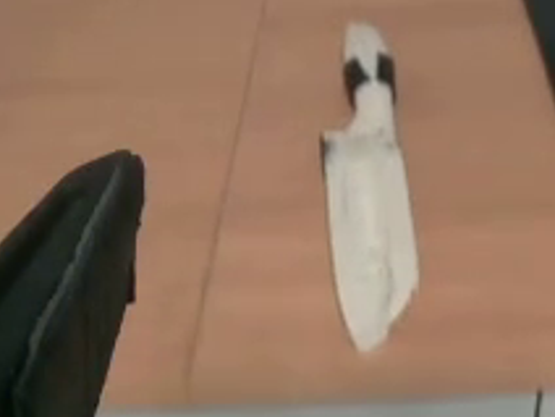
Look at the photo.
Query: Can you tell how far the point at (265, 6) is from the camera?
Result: 0.557 m
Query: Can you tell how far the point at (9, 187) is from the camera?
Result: 0.452 m
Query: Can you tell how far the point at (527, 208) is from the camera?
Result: 0.385 m
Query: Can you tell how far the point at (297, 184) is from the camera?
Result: 0.421 m
